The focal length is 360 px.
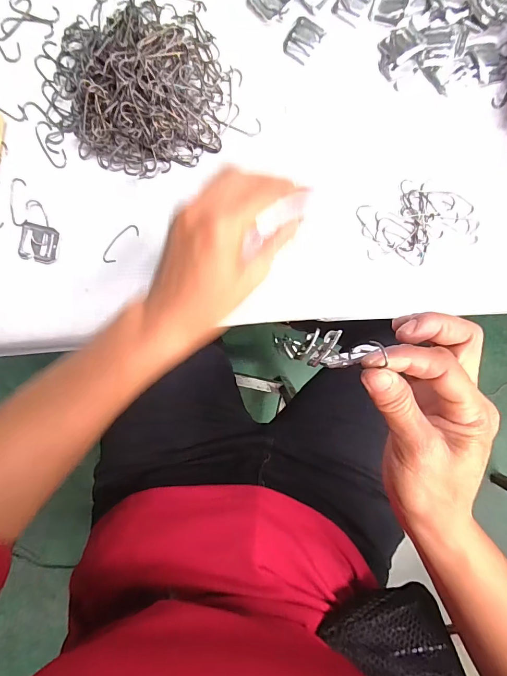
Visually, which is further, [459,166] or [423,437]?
[459,166]

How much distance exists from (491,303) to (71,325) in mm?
386

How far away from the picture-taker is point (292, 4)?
0.313 m

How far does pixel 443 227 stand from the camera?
0.333 m

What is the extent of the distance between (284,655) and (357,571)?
140 millimetres

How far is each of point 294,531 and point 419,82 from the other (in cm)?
41.0

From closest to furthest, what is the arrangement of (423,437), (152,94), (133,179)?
(423,437), (152,94), (133,179)

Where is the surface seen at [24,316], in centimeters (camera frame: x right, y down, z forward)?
(-19.6, -1.9, 30.9)

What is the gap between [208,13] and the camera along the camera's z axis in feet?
1.024

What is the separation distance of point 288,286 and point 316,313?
3.8 cm

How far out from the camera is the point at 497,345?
115.4 centimetres

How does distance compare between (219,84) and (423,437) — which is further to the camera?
(219,84)

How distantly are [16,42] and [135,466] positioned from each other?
0.395 m

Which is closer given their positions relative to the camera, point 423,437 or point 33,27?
point 423,437

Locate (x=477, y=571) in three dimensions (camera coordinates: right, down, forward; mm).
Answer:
(128, 134, 206)

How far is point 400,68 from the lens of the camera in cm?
32.2

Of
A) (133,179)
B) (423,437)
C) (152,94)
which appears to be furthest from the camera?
(133,179)

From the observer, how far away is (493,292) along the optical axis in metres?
0.342

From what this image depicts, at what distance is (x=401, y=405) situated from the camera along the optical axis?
0.193 metres

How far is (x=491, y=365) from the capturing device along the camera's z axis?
1.167 m

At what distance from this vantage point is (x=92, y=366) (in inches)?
8.70

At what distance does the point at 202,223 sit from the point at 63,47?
0.843ft

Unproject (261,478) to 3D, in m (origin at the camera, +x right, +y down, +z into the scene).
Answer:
(0.007, 0.128, 0.329)
